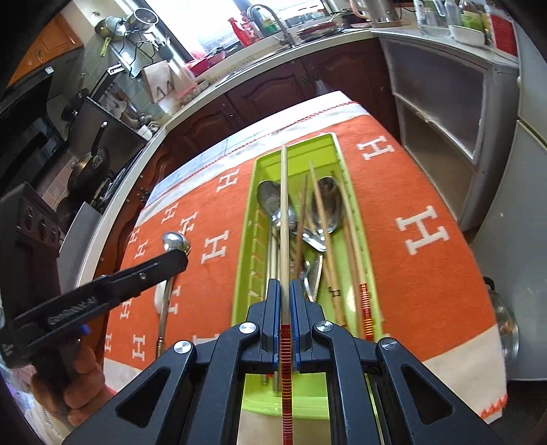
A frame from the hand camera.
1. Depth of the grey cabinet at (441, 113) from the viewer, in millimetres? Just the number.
461
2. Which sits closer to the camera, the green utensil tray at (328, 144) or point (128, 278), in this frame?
point (128, 278)
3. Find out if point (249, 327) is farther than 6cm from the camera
yes
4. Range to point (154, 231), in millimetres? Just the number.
431
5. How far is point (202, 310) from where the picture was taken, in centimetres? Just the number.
24.5
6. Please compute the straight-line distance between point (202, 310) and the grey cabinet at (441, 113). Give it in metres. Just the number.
0.833
